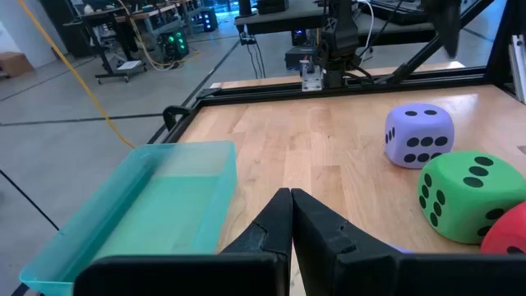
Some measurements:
Q: What's the spacing between the jaw tips and the purple die at pixel <419, 122>?
[A] 7.9 in [B] 13.3 in
A: [B]
Q: Across and up/down, how far is the teal tray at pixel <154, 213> from where the TCP is pointing?
[A] right 7.3 in, down 7.0 in [B] left 7.3 in, up 7.0 in [C] left 7.3 in, down 7.0 in [D] right 7.3 in, up 7.0 in
A: [C]
Q: teleop check: sideways distance from claw to the green die at pixel <472, 186>?
[A] right 7.9 in [B] left 7.9 in
A: [A]
Q: In this picture, how far from the camera is the green die at pixel <472, 186>?
[A] 10.6 in [B] 39.4 in [C] 20.5 in [D] 5.5 in
A: [A]
